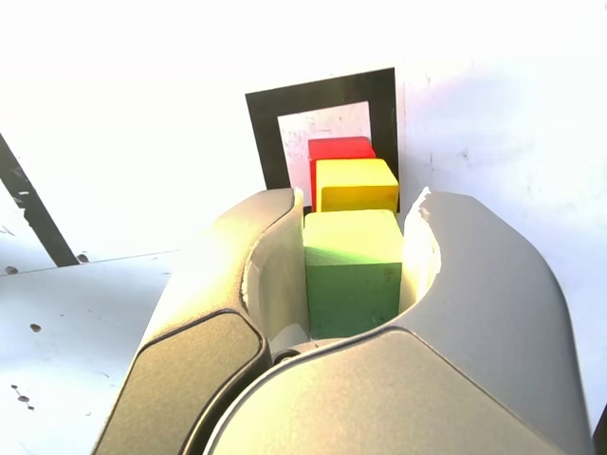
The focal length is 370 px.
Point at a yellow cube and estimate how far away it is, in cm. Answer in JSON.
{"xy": [363, 184], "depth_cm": 18.1}
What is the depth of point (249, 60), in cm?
23.0
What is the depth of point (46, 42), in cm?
22.4
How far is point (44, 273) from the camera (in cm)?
31.3
